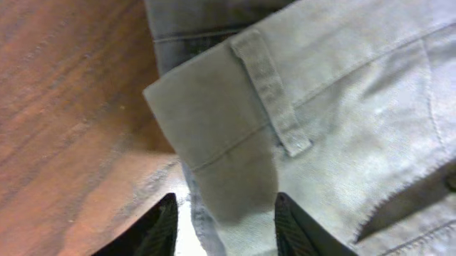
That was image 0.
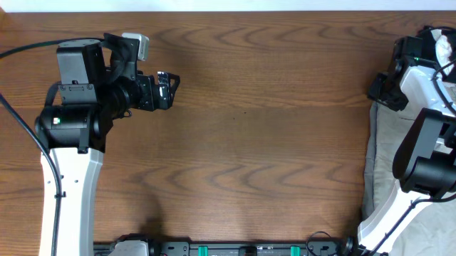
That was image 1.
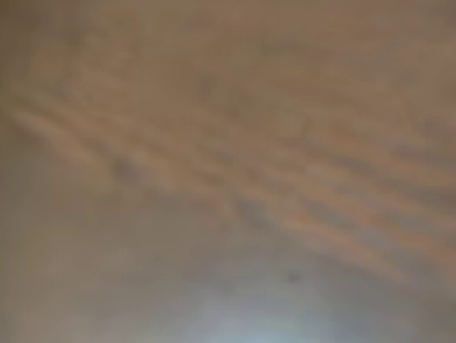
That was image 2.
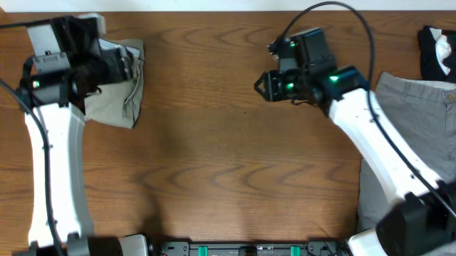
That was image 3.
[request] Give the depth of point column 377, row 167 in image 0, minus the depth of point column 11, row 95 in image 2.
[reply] -28 centimeters
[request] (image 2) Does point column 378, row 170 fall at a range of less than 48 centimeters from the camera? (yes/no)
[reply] yes
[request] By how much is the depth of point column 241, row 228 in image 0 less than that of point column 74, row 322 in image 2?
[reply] 24 centimeters
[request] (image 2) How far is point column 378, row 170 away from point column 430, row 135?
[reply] roughly 3 centimeters
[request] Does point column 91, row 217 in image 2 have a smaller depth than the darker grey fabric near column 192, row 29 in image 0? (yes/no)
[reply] no
